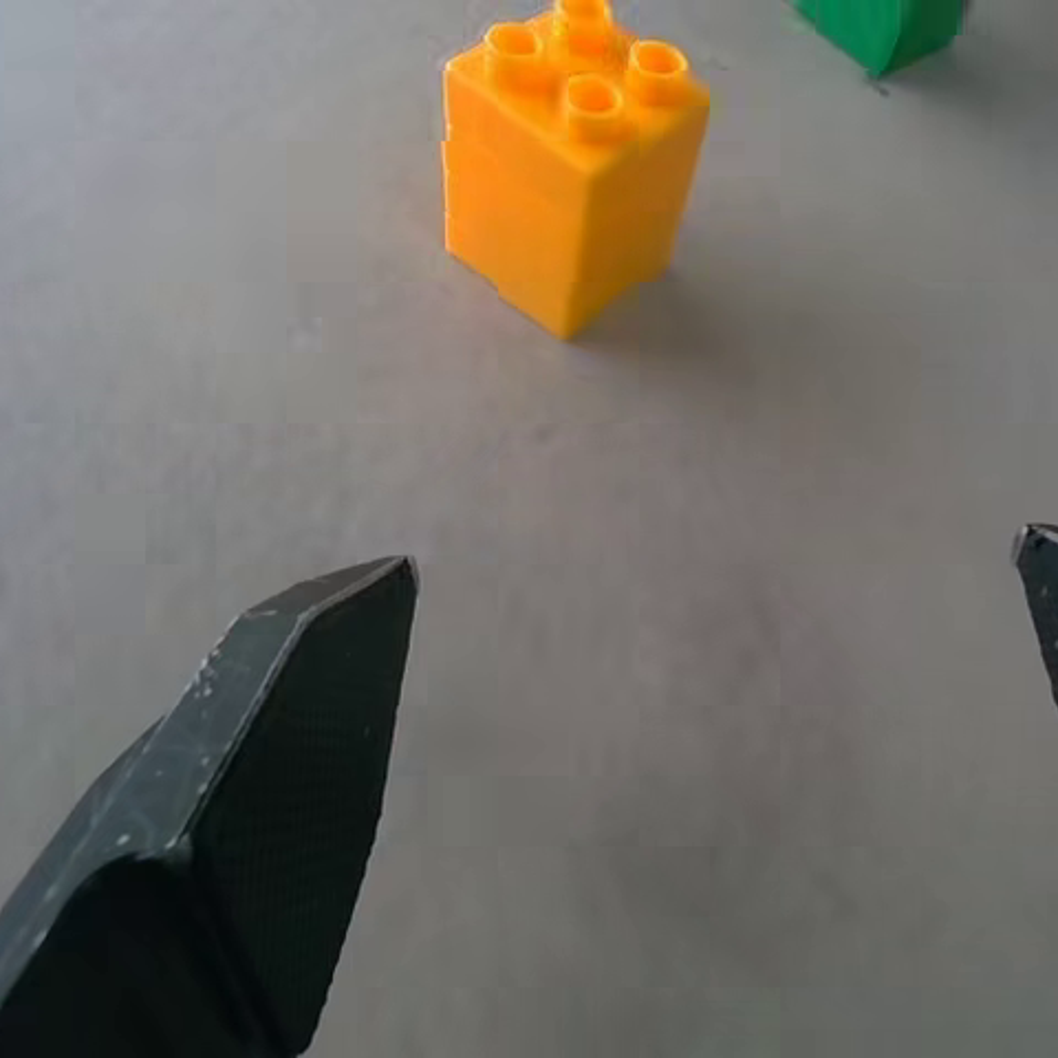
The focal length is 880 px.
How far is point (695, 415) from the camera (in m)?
0.147
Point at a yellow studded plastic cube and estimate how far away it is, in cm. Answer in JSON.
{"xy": [578, 120], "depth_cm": 12.4}
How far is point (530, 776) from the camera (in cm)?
11.0
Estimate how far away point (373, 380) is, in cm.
13.9
